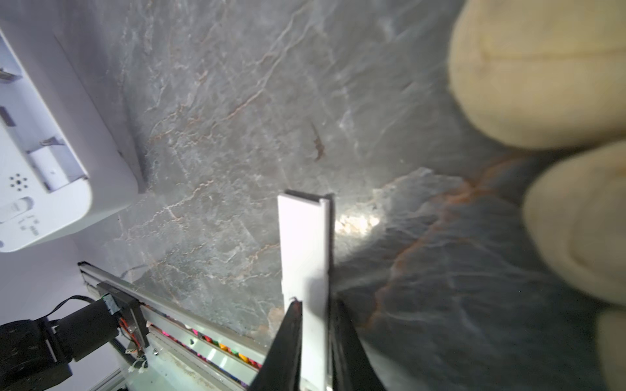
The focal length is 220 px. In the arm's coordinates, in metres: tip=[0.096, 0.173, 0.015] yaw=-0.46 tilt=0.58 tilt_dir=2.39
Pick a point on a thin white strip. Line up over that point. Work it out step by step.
Thin white strip: pixel (303, 236)
Going straight down, the gripper lands at: (321, 308)
Offset right in the image ≈ -0.009 m
Offset up in the image ≈ 0.031 m
Image right, in the arm's axes = (cos(yaw), sin(yaw)) = (cos(-0.46), sin(-0.46)) = (0.896, -0.444)
Image up, in the arm's axes = (-sin(yaw), cos(yaw)) = (0.444, 0.896)
Move = offset right × image right + offset up × image up = -0.009 × (0.896, -0.444) + 0.031 × (0.444, 0.896) = (0.006, 0.032) m
New position = tip + move = (0.096, 0.173) + (0.006, 0.032) = (0.102, 0.205) m
Distance to move = √(0.006² + 0.032²) = 0.033 m
Lined up before the move (within 0.02 m)? 0.033 ≥ 0.02, so no
